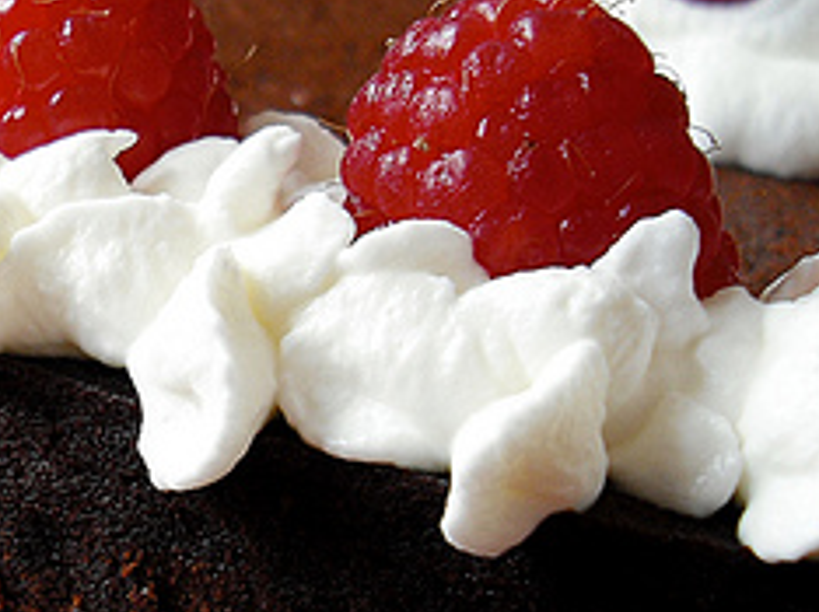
- Can you estimate how far pixel (89,340) is from the raspberry @ (530,134)? Roughly is fine.
- About 28 mm apart.
- Can you estimate how far pixel (572,183) is from pixel (771,15)? Roughly is fine.
- About 50 mm apart.
- Report the depth value at the raspberry @ (530,134). Roughly is fine.
- About 153 mm from the camera.
- closer to camera: pixel (771,15) or pixel (414,498)?
- Pixel (414,498) is the nearer one.
